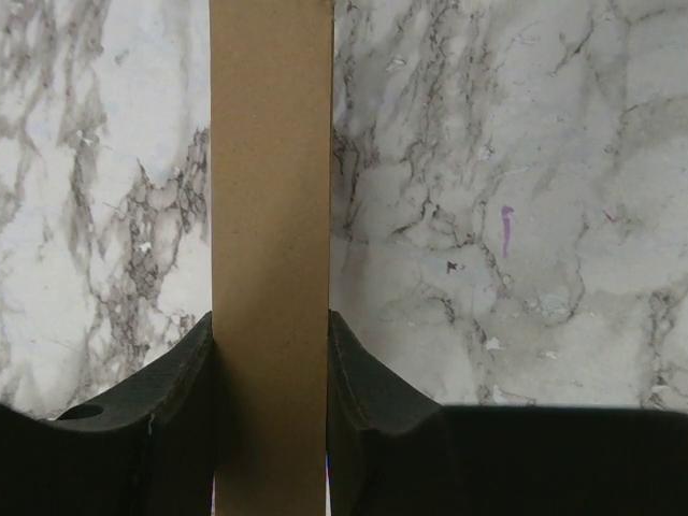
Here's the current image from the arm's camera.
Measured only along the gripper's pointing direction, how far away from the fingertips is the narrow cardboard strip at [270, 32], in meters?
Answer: About 0.031 m, forward only.
